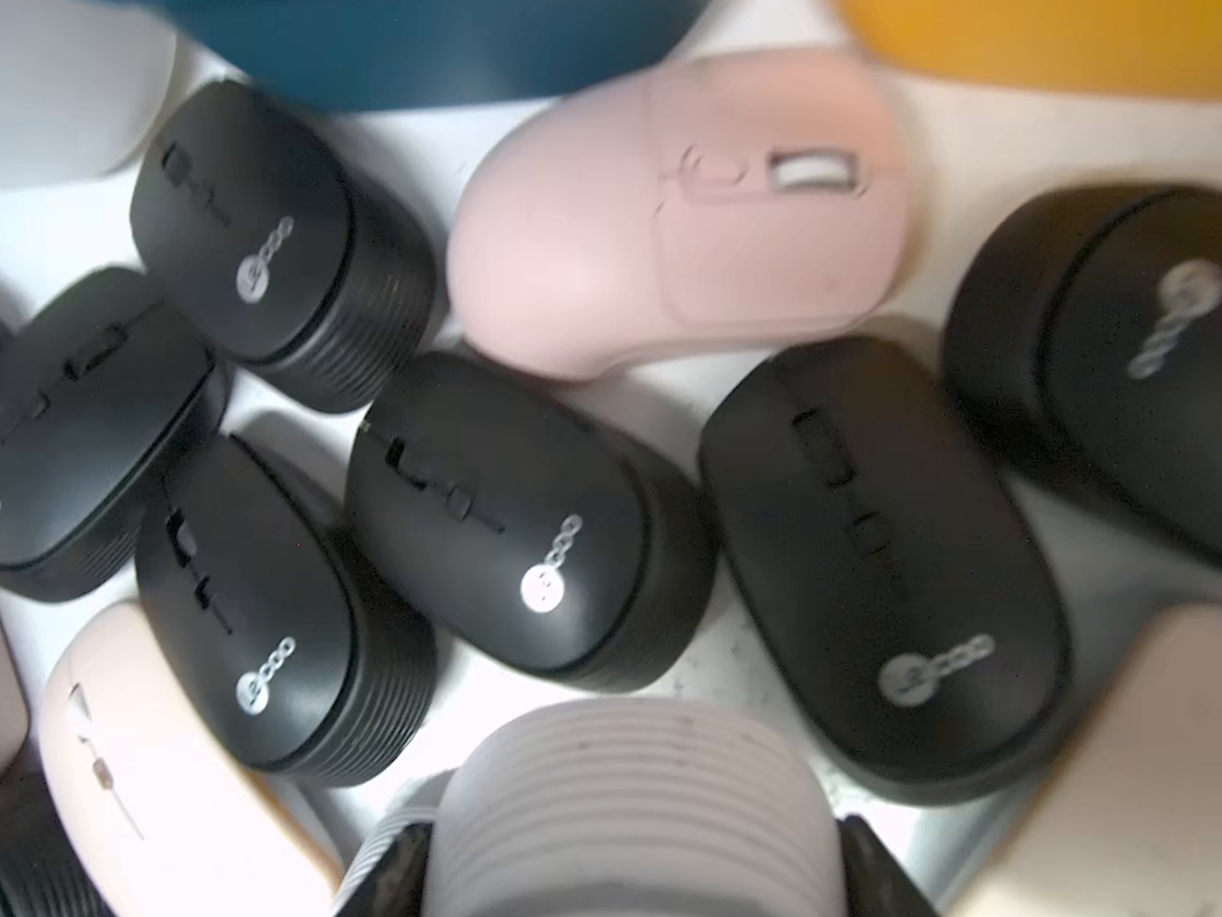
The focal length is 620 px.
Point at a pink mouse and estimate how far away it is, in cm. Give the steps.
Position in the image: (690, 216)
Opposite edges: (447, 252), (908, 172)
Span in pixels = sqrt((908 - 447)^2 + (252 - 172)^2) = 468 px
Real span: about 10.3 cm
Distance from the camera = focal length * real span / span in pixels = 620 * 10.3 / 468 = 13.6 cm
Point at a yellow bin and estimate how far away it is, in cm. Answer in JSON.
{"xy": [1184, 23], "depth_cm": 10.3}
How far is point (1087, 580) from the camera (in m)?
0.142
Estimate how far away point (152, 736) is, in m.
0.165
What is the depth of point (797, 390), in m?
0.135
